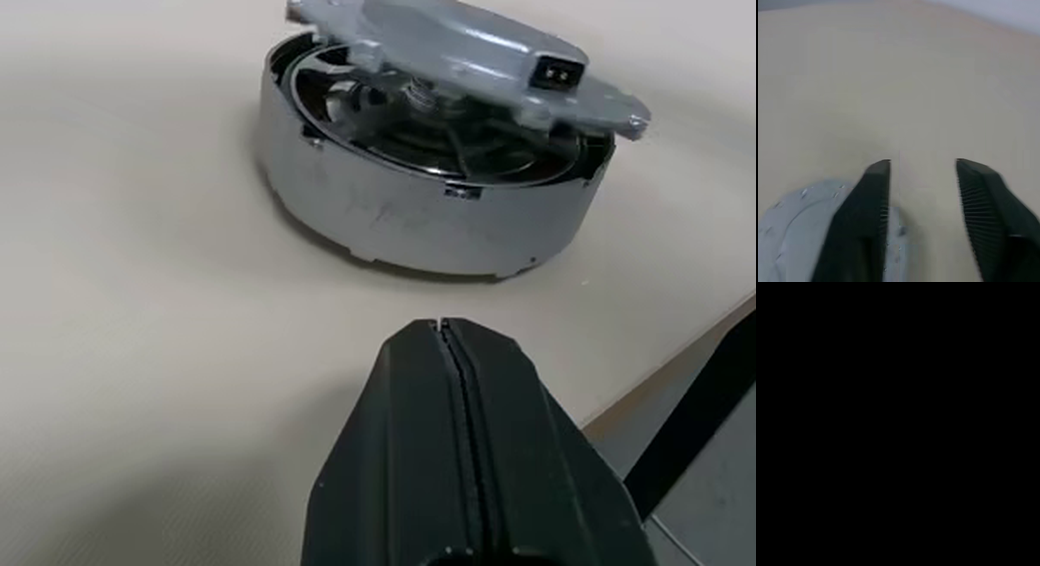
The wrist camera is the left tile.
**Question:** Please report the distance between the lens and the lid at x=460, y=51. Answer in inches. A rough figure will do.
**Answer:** 6in

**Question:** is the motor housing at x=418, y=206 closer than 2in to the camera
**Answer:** No

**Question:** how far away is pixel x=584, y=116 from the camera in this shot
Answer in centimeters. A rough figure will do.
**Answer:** 15cm

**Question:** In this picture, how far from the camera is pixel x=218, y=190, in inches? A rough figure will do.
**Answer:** 7in

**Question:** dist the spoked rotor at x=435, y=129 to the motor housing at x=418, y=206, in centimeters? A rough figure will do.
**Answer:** 2cm

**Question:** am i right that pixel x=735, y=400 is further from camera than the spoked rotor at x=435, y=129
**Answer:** Yes

